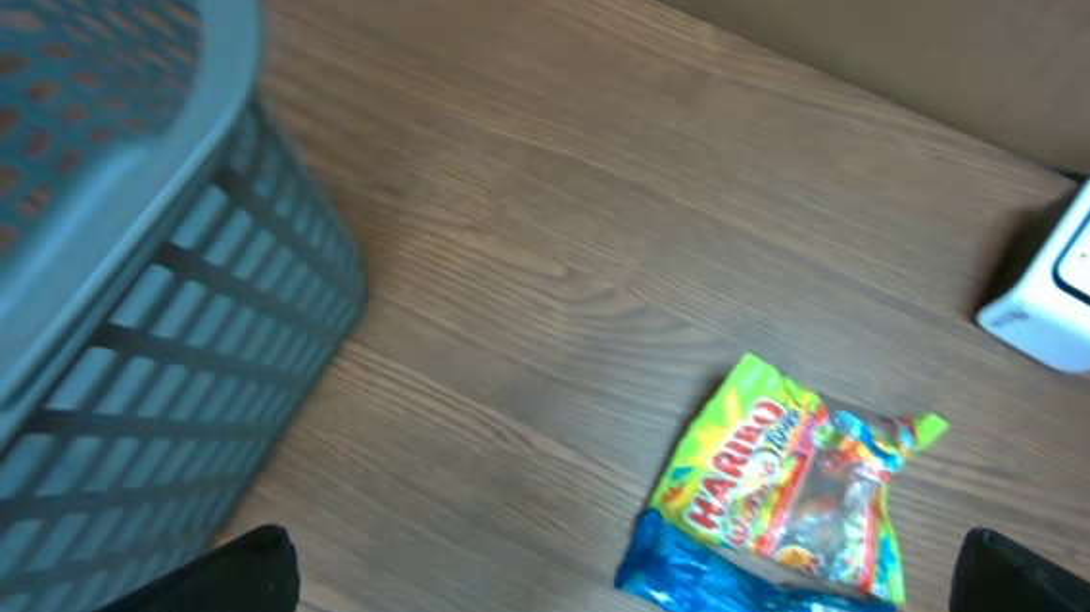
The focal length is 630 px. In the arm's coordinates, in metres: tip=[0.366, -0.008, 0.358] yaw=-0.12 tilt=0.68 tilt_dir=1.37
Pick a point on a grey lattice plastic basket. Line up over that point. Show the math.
Grey lattice plastic basket: at (185, 290)
Going straight down, the gripper lands at: (578, 499)
Error right in the image ≈ -0.162 m
Error up in the image ≈ 0.084 m
Image right, in the arm's axes = (cos(yaw), sin(yaw)) = (cos(-0.12), sin(-0.12)) = (0.993, -0.120)
Image up, in the arm's axes = (-sin(yaw), cos(yaw)) = (0.120, 0.993)
Move = error right · image right + error up · image up = -0.162 · (0.993, -0.120) + 0.084 · (0.120, 0.993) = (-0.151, 0.103) m
Target = tip + move = (0.366, -0.008) + (-0.151, 0.103) = (0.215, 0.095) m
Length of the move = √((-0.151)² + 0.103²) = 0.183 m
Lined up to begin with (within 0.02 m)? 0.183 ≥ 0.02, so no
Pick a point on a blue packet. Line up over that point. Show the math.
Blue packet: at (676, 572)
Going straight down, the gripper lands at: (578, 499)
Error right in the image ≈ 0.066 m
Error up in the image ≈ -0.045 m
Image right, in the arm's axes = (cos(yaw), sin(yaw)) = (cos(-0.12), sin(-0.12)) = (0.993, -0.120)
Image up, in the arm's axes = (-sin(yaw), cos(yaw)) = (0.120, 0.993)
Move = error right · image right + error up · image up = 0.066 · (0.993, -0.120) + (-0.045) · (0.120, 0.993) = (0.060, -0.053) m
Target = tip + move = (0.366, -0.008) + (0.060, -0.053) = (0.426, -0.061) m
Length of the move = √(0.060² + (-0.053)²) = 0.080 m
Lined up to begin with (within 0.02 m)? 0.080 ≥ 0.02, so no
